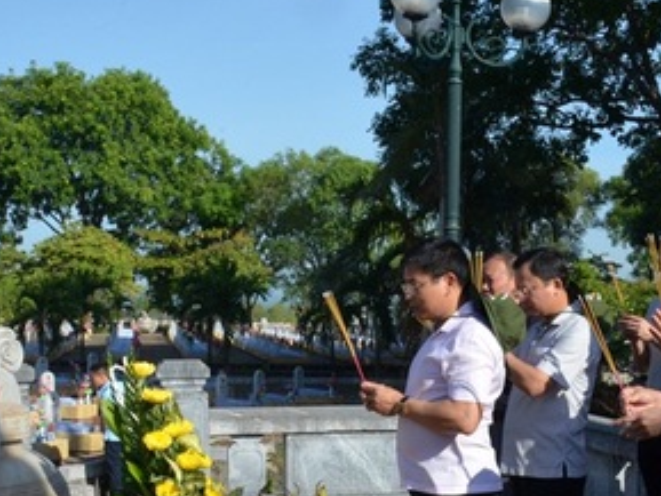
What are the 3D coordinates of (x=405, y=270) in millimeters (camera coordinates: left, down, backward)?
(-268, 82, -4045)

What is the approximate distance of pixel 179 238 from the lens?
3900 centimetres

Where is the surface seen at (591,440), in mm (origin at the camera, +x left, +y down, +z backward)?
(-1723, 1268, -7408)

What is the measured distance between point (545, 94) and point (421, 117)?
225 cm

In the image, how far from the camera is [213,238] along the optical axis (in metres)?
39.0

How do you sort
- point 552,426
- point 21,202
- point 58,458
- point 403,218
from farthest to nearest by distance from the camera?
point 21,202 > point 403,218 > point 58,458 > point 552,426

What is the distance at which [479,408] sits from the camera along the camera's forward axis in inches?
150

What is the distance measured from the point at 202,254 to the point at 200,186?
154 inches

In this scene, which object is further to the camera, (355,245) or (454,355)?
(355,245)

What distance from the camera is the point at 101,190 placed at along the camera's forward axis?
1578 inches

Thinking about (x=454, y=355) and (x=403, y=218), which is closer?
(x=454, y=355)

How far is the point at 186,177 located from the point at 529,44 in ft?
79.1

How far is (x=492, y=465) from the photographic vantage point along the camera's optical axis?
156 inches

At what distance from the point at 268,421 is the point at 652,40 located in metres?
11.6

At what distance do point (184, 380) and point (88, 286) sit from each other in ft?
96.6

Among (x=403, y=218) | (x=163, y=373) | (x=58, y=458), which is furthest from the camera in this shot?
(x=403, y=218)

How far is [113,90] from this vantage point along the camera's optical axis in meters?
40.9

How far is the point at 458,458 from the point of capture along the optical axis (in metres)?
3.86

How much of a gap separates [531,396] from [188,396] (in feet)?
10.9

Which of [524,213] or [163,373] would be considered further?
[524,213]

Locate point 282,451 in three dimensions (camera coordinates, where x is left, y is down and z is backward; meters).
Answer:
(0.35, 1.48, -8.22)

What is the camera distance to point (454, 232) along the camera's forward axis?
27.6 feet

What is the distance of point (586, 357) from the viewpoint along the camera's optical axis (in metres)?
4.87
